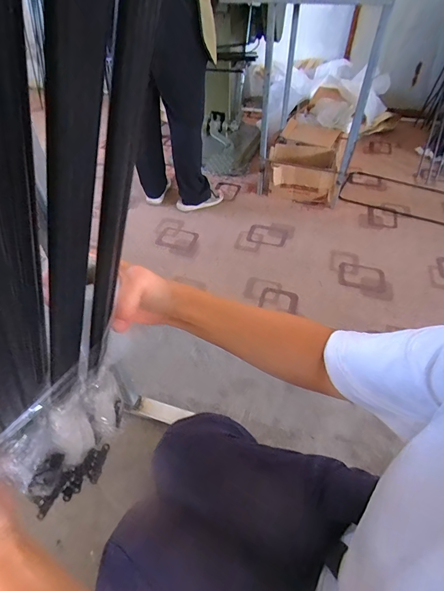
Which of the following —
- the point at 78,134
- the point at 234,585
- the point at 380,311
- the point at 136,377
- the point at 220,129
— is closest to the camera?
the point at 78,134

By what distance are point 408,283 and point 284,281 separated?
0.633 meters

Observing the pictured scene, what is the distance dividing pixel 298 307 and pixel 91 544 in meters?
0.895

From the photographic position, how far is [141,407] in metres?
0.886

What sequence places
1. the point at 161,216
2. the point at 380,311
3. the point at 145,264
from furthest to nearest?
the point at 161,216 → the point at 145,264 → the point at 380,311

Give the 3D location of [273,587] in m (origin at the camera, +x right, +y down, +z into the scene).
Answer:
(0.061, 0.346, 0.380)

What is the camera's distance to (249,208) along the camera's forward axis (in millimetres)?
1552

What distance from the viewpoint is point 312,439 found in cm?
84.2

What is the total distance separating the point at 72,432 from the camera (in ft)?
0.967

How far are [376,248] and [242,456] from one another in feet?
4.171

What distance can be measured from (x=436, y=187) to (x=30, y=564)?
2.033 m

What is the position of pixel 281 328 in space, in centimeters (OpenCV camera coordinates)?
(6.5, 3.6, 34.9)

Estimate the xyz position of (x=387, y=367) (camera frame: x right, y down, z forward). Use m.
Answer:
(0.144, 0.063, 0.280)

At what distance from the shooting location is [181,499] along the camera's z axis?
41.7cm

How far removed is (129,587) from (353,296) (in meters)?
1.075

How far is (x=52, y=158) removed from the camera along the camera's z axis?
27.7cm

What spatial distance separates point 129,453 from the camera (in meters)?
0.852

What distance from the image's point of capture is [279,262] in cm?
129.0

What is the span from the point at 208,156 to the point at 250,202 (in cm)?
46.9

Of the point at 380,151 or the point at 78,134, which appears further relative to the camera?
the point at 380,151

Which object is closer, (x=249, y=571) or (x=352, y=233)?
(x=249, y=571)

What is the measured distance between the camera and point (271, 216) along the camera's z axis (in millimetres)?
1532
